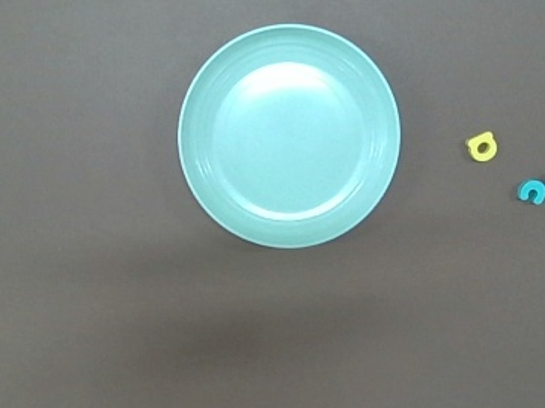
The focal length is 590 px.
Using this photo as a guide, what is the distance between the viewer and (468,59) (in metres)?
0.547

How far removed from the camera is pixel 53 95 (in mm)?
535

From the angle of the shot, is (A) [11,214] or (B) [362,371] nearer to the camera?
(A) [11,214]

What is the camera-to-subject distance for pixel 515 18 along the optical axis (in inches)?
21.38

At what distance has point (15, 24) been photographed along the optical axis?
0.525m

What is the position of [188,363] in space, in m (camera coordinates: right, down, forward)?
(-0.084, 0.161, 0.578)

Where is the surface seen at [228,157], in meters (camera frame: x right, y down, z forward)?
(-0.041, -0.042, 0.542)

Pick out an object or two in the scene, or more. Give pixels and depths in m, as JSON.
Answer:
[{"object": "green plate", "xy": [288, 137], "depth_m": 0.543}]

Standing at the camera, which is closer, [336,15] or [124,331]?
[336,15]

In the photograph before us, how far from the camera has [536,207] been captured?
1.870 feet

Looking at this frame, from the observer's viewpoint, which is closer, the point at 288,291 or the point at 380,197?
the point at 380,197

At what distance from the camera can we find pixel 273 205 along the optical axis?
21.71 inches

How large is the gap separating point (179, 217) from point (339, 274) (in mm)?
165

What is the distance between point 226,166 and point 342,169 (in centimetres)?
10.8

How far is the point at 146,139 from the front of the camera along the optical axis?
54.5 centimetres

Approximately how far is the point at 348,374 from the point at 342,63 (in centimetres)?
30.3

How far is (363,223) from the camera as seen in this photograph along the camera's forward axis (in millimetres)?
565
